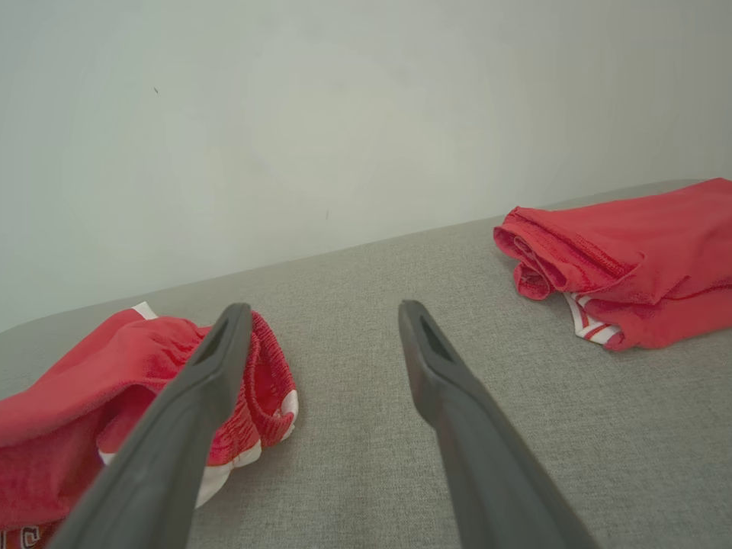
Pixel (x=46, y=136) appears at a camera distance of 56.2 cm.
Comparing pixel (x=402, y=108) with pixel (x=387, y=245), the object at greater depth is pixel (x=402, y=108).
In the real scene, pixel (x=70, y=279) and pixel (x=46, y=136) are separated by 26.3 cm, point to point.
